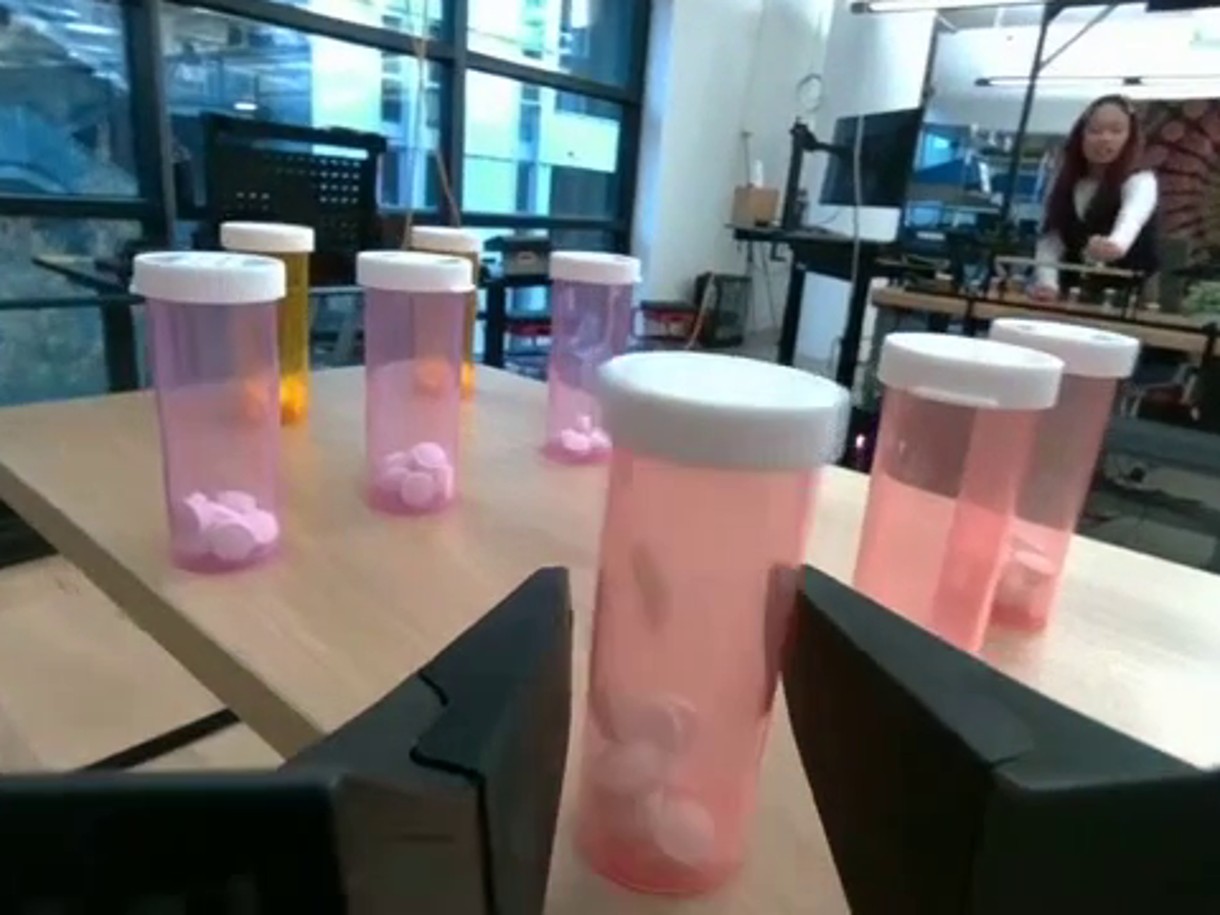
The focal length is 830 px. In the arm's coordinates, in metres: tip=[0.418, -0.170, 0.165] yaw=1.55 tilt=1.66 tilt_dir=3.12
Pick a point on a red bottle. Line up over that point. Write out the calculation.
Red bottle: pixel (707, 611)
Where the gripper would land: (667, 793)
Offset right in the picture ≈ -0.001 m
Offset up in the picture ≈ -0.021 m (as if seen from straight overhead; perspective puts the point's pixel above the landing spot)
Picture right, in the arm's axes = (cos(yaw), sin(yaw)) = (cos(1.55), sin(1.55)) = (0.021, 1.000)
Picture up, in the arm's axes = (-sin(yaw), cos(yaw)) = (-1.000, 0.021)
Move = offset right * picture right + offset up * picture up = -0.001 * (0.021, 1.000) + (-0.021) * (-1.000, 0.021) = (0.021, -0.001) m
New position = tip + move = (0.418, -0.170) + (0.021, -0.001) = (0.439, -0.171) m
Distance to move = sqrt(0.021^2 + (-0.001)^2) = 0.021 m
Lined up before the move (within 0.02 m)? 0.021 >= 0.02, so no
